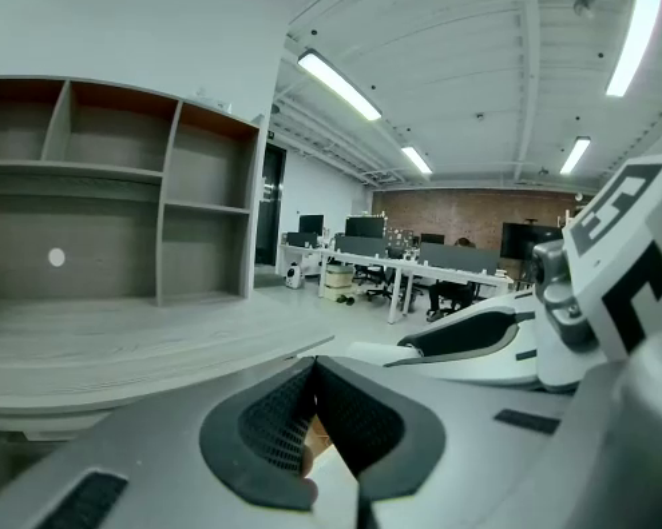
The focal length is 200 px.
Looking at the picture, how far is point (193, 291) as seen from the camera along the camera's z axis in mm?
577

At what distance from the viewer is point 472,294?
91.23 inches

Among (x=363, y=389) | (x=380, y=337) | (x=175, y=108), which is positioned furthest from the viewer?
(x=380, y=337)

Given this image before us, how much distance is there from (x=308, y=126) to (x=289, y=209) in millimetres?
1614

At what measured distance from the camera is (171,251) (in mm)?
512

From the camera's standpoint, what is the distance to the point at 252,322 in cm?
44.5

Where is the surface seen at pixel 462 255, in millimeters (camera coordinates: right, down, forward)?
(1342, -84, 1909)

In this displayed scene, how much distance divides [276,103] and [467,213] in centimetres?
437.4

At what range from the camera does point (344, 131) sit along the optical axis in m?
3.07

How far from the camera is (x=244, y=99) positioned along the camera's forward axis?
574 millimetres

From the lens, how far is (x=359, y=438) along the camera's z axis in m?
0.07

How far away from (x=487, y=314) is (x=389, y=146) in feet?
13.72

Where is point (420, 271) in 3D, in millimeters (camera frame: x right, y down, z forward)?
(985, 82, 2155)

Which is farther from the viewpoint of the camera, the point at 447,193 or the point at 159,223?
the point at 447,193

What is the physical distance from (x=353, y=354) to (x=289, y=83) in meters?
2.91

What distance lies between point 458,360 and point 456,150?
4.46m

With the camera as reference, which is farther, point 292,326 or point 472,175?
point 472,175

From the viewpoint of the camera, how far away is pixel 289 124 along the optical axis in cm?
299.8

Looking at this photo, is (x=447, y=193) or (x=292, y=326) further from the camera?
(x=447, y=193)

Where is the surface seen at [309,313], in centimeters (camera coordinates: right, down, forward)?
(-26.3, 61.7, 249.0)

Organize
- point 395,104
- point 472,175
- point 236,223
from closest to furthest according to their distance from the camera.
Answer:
point 236,223 < point 395,104 < point 472,175

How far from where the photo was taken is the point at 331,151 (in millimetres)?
3875

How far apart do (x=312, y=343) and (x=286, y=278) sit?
326.8cm
